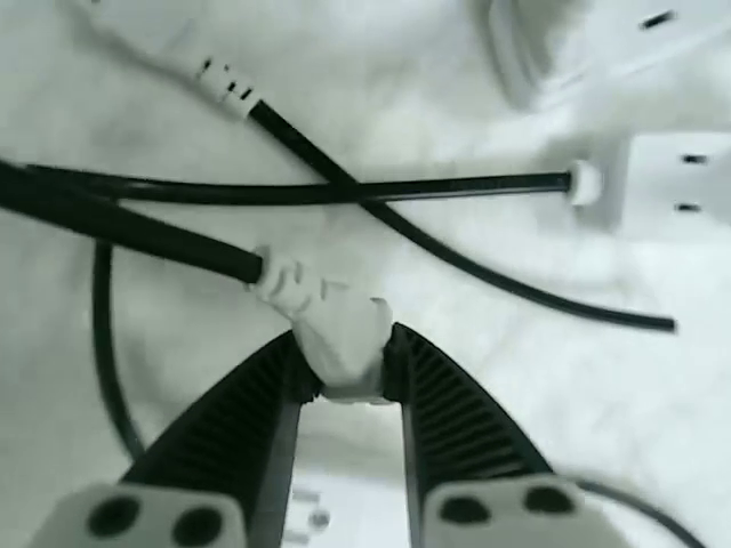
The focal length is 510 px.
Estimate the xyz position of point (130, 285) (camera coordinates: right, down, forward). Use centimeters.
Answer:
(-6.6, 0.3, 13.9)

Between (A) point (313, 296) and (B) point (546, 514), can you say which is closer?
(B) point (546, 514)

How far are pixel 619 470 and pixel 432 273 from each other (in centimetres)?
8.6

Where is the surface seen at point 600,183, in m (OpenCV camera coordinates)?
(0.062, -0.025, 0.143)

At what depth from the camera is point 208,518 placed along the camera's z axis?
0.234 ft

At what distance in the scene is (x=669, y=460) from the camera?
0.161m

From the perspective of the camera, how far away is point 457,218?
14.4 cm

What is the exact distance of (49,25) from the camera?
0.420 ft

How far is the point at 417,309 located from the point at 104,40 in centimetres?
10.7

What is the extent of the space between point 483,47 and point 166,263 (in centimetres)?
10.3

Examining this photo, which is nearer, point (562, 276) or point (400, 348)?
point (400, 348)

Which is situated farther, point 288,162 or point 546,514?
point 288,162

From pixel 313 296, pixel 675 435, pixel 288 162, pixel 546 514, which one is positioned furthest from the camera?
pixel 675 435

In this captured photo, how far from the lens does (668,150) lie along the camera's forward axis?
129 mm

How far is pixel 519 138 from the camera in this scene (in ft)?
0.467

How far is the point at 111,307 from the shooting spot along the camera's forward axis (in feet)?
0.456

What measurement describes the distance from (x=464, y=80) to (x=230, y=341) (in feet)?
0.314

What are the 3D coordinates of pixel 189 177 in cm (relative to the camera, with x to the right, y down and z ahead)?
(-4.9, -2.6, 13.6)

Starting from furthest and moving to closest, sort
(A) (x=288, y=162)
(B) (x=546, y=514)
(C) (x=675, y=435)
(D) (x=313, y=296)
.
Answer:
(C) (x=675, y=435) > (A) (x=288, y=162) > (D) (x=313, y=296) > (B) (x=546, y=514)

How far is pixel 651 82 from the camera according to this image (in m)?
0.144

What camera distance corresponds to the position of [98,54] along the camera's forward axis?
13.0cm

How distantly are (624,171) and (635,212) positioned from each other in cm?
1.1

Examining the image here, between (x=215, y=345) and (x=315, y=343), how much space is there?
1.70 inches
